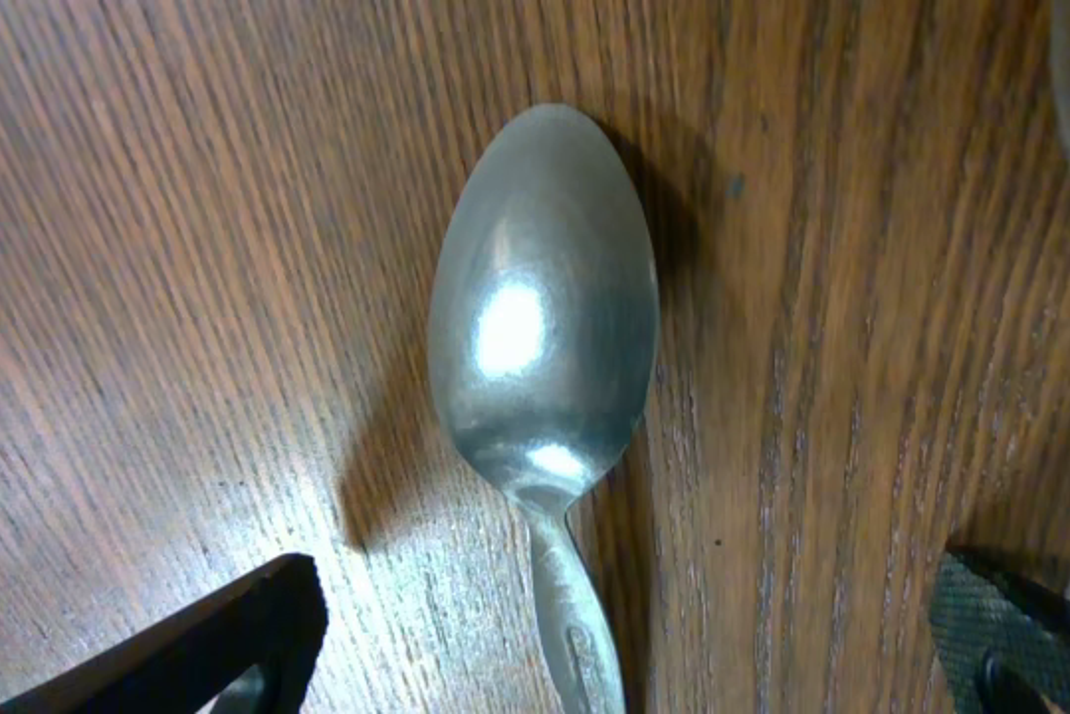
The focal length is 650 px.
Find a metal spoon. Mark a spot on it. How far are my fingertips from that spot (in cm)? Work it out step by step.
Where the fingertips would meet: at (625, 586), depth ~ 9.5 cm
Metal spoon: at (543, 294), depth ~ 6.6 cm
Forward = object depth - fingertip depth = 6.6 - 9.5 = -2.9 cm
Right of the fingertips ~ -0.8 cm
Down from the fingertips ~ -4.0 cm
Straight-line distance = sqrt(forward**2 + right**2 + down**2) = sqrt((-2.9)**2 + (-0.8)**2 + (-4.0)**2) = 5.0 cm
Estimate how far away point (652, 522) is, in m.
0.10
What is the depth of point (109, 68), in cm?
7.4
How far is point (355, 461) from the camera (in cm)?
9.5
